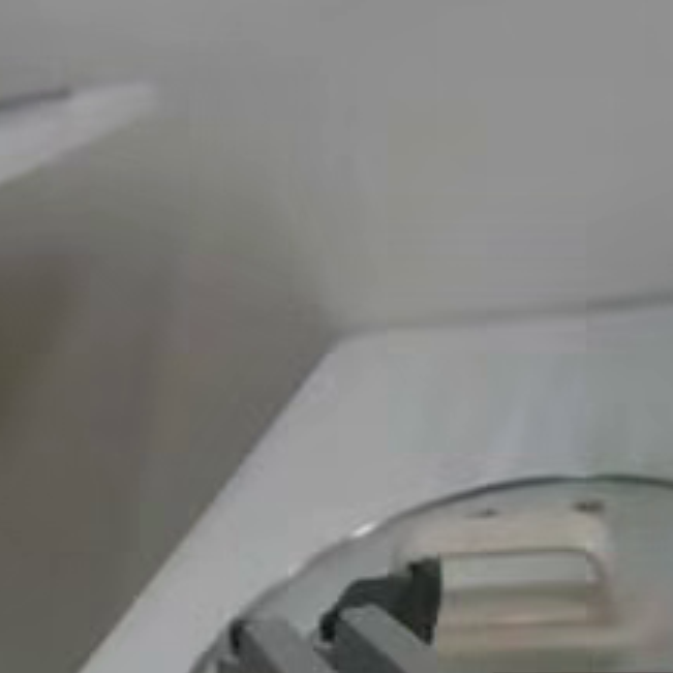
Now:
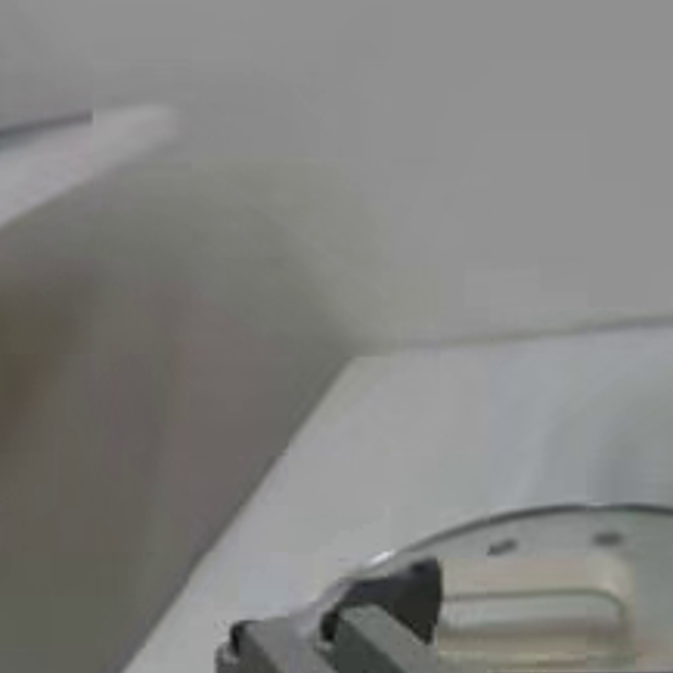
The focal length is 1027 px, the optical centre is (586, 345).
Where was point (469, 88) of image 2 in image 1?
[451, 65]
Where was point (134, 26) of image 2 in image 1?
[114, 5]
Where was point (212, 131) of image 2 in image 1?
[193, 111]
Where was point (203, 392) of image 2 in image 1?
[187, 375]
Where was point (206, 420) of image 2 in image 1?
[191, 403]
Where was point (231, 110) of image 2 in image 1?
[212, 89]
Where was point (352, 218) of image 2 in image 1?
[335, 198]
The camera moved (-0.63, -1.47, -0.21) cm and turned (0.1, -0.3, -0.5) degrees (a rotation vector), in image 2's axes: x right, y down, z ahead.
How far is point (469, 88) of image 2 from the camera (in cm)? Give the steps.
Match in image 1: (451, 65)
Lens distortion: small
With the camera's turn undone = (451, 65) rotated by (-0.1, 0.3, 0.5) degrees = (459, 66)
Parallax in y = 66 − 88 = -22 px
Pixels from centre = 66 − 345 = -279 px
Depth = (focal length × move down − pixels from centre × move ahead) ÷ parallax = (1027 × (-1.47) − (-279) × (-0.21)) ÷ (-22) = (-1509.69 − 58.59) ÷ (-22) = -1568.28 ÷ (-22) = 71.3 cm
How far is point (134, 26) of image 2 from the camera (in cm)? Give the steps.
Match in image 1: (114, 5)
Lens distortion: small
With the camera's turn undone = (114, 5) rotated by (-0.1, 0.3, 0.5) degrees = (124, 4)
Parallax in y = 4 − 26 = -22 px
Pixels from centre = 4 − 345 = -341 px
Depth = (focal length × move down − pixels from centre × move ahead) ÷ parallax = (1027 × (-1.47) − (-341) × (-0.21)) ÷ (-22) = (-1509.69 − 71.61) ÷ (-22) = -1581.3 ÷ (-22) = 71.9 cm
